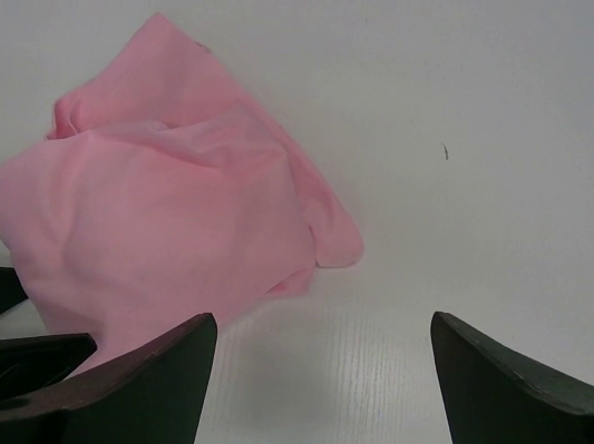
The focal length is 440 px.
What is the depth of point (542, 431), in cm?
7.5
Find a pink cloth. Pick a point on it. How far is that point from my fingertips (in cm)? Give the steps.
Where the fingertips would meet: at (321, 324), depth ~ 14.9 cm
Pink cloth: at (166, 205), depth ~ 27.7 cm
Ahead = object depth - fingertip depth = 27.7 - 14.9 = 12.8 cm
Right of the fingertips ~ -10.0 cm
Down from the fingertips ~ -6.1 cm
Total distance = sqrt(ahead**2 + right**2 + down**2) = sqrt(12.8**2 + (-10.0)**2 + (-6.1)**2) = 17.4 cm
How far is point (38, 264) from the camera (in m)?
0.28
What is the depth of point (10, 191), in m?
0.27
